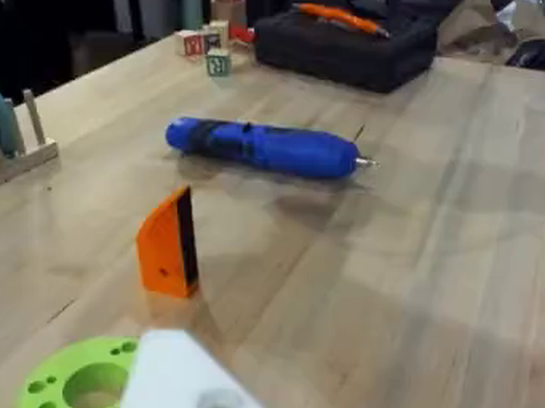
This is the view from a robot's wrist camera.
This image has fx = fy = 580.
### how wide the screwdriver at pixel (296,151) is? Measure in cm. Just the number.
4.2

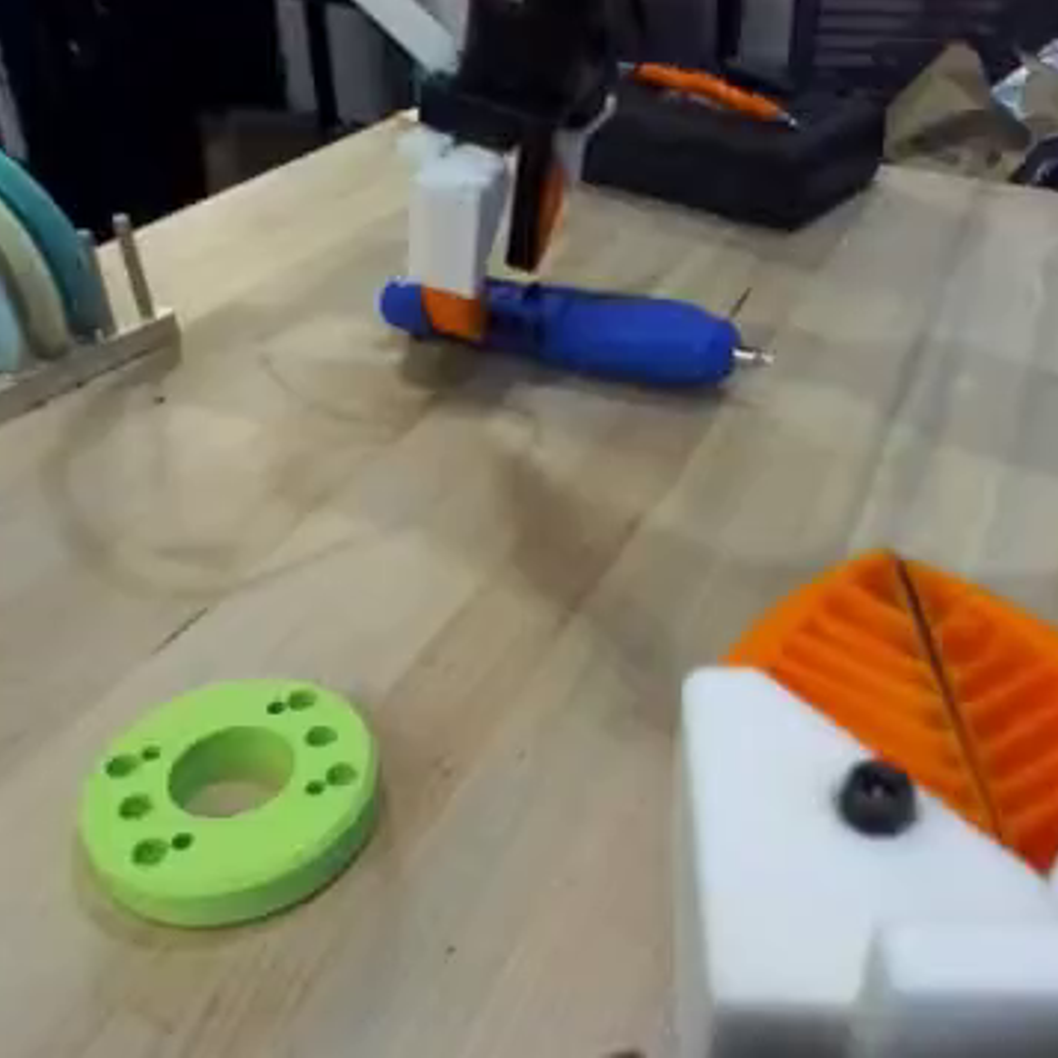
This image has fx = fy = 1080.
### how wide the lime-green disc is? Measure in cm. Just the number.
8.8

